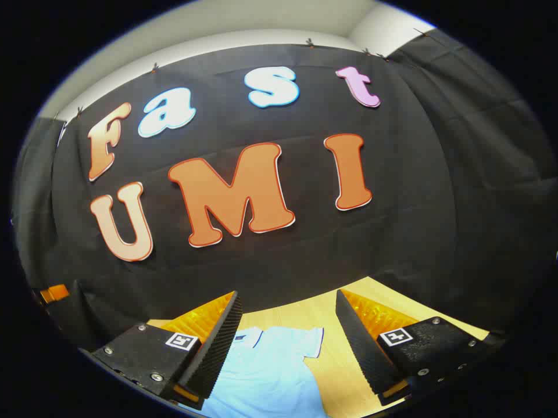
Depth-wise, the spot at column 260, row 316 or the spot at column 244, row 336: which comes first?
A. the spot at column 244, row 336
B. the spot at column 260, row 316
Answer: A.
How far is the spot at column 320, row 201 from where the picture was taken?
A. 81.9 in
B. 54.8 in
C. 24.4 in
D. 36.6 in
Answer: C.
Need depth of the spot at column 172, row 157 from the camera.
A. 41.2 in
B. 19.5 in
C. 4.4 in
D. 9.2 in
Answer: B.
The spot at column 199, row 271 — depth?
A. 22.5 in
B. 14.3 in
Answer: A.
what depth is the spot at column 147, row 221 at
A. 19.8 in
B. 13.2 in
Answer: A.
